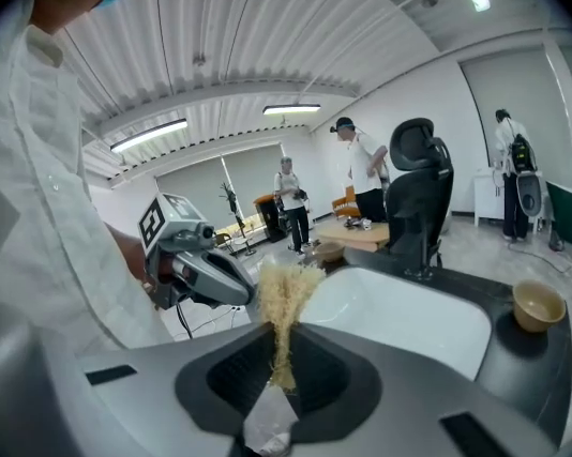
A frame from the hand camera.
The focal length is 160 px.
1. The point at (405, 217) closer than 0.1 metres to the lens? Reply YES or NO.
NO
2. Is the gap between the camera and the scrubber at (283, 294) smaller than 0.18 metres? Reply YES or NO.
YES
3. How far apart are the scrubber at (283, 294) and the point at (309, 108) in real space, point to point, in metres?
The Euclidean distance from the scrubber at (283, 294) to the point at (309, 108) measures 3.65 metres.
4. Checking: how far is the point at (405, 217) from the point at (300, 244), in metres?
The direct distance between the point at (405, 217) and the point at (300, 244) works out to 2.62 metres.
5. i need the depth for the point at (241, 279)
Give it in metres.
The picture puts the point at (241, 279) at a depth of 0.20 metres.
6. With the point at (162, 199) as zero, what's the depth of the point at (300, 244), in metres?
The depth of the point at (300, 244) exceeds that of the point at (162, 199) by 2.72 metres.
